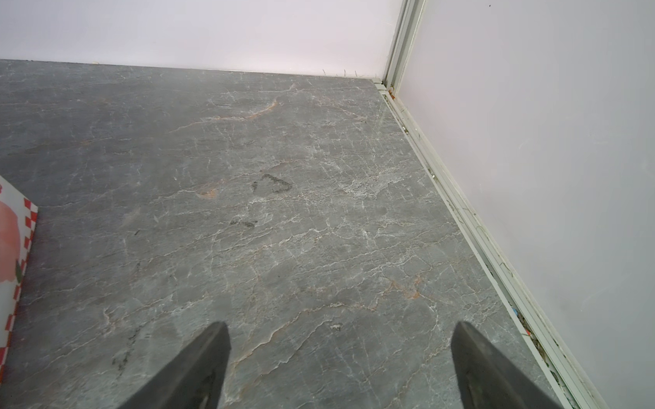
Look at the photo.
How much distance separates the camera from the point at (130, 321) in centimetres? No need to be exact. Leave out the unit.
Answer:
23
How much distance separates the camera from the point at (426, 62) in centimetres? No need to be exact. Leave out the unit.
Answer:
50
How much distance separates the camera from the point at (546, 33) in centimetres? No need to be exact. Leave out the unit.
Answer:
28
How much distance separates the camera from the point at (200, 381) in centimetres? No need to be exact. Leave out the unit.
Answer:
9
